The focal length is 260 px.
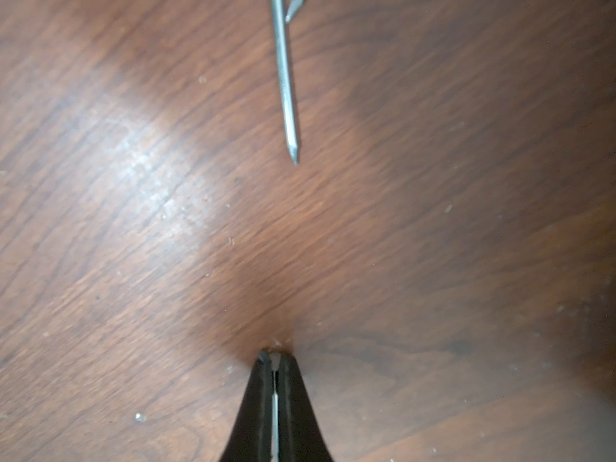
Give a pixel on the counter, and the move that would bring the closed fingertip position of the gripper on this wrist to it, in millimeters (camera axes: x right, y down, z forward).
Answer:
[79, 240], offset (-58, -47, -25)

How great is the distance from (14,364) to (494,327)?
0.176 m

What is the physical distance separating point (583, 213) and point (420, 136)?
0.059m

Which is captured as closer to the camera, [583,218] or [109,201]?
[109,201]

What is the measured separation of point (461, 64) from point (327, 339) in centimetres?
8.6

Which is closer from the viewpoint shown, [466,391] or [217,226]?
[217,226]

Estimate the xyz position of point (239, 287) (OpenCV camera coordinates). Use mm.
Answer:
(-23, 17, 83)

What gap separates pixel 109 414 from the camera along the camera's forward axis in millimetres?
97

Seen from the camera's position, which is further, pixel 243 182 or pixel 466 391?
pixel 466 391

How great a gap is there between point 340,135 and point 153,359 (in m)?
0.096

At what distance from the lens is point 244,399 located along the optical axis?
0.247 ft

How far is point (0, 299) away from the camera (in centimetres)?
7.3

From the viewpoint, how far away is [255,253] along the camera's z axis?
0.079m

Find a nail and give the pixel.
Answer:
(274, 404)

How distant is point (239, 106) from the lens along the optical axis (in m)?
0.064

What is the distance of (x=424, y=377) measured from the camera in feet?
0.356

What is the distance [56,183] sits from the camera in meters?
0.064

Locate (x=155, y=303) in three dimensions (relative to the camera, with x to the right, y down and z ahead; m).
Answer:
(-0.051, 0.022, 0.081)

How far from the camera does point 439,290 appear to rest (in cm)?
9.4
